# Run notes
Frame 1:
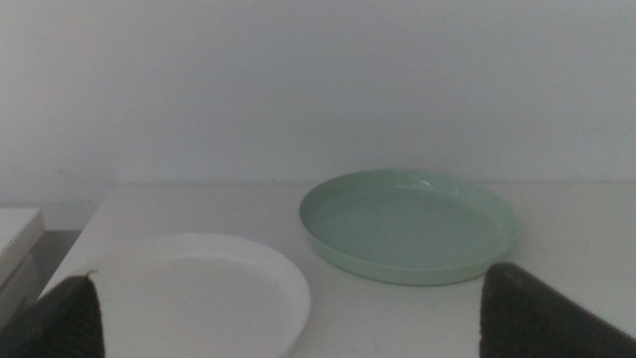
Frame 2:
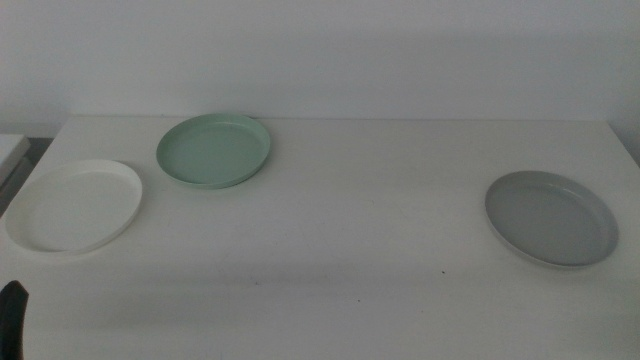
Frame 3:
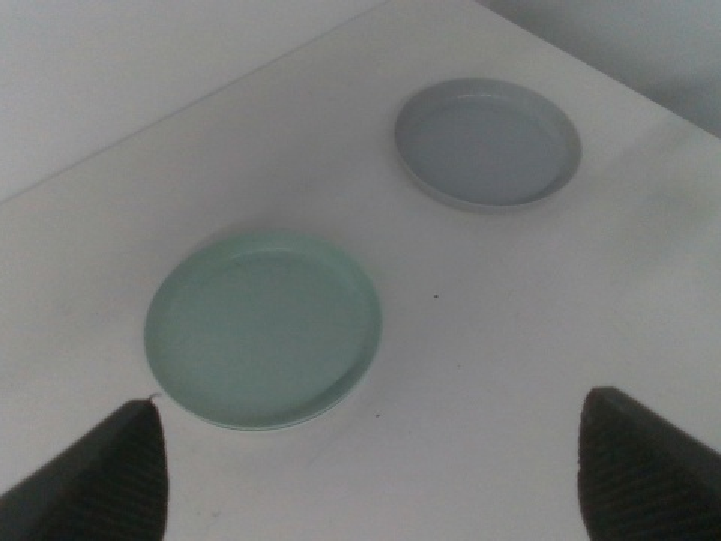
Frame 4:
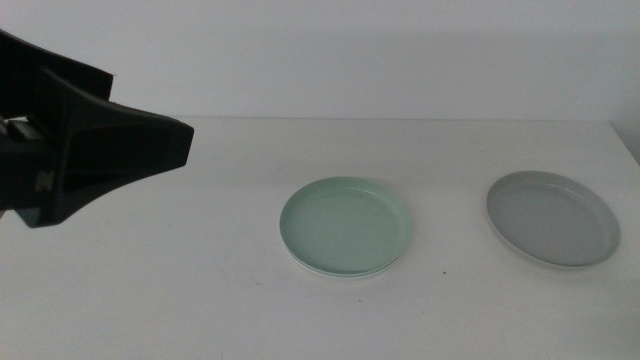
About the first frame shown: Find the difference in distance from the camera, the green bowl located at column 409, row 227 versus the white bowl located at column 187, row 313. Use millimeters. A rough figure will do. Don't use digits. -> one hundred twenty-five millimetres
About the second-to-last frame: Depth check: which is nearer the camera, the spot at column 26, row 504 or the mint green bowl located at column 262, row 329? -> the spot at column 26, row 504
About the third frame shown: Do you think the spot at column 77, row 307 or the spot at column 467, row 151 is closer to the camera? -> the spot at column 77, row 307
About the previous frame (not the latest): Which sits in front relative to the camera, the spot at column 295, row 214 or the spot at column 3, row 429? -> the spot at column 3, row 429
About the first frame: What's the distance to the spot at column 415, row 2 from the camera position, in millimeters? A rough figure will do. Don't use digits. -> six hundred one millimetres
